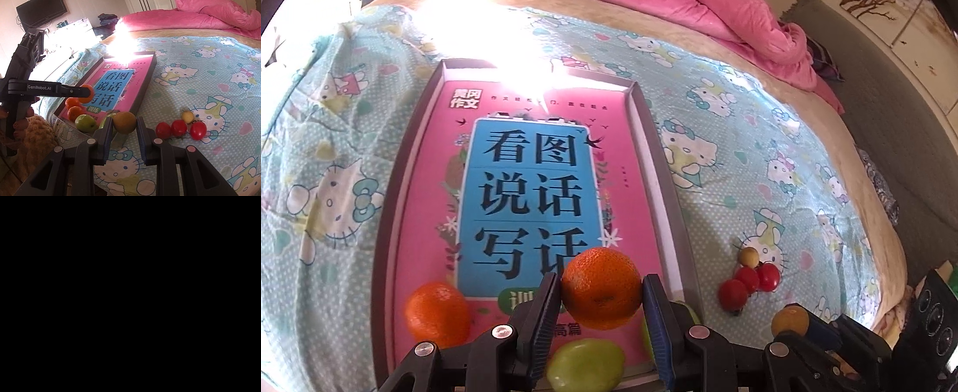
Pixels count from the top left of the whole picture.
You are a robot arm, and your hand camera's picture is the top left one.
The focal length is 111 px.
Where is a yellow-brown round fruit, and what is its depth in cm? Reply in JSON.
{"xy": [124, 122], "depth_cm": 10.7}
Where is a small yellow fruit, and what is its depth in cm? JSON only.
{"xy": [187, 116], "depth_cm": 16.6}
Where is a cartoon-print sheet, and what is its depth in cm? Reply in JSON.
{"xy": [216, 77], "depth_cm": 21.1}
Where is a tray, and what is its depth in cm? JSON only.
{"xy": [144, 87], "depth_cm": 25.1}
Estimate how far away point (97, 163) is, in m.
0.065
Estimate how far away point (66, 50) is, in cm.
118.5
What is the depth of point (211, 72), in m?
0.229
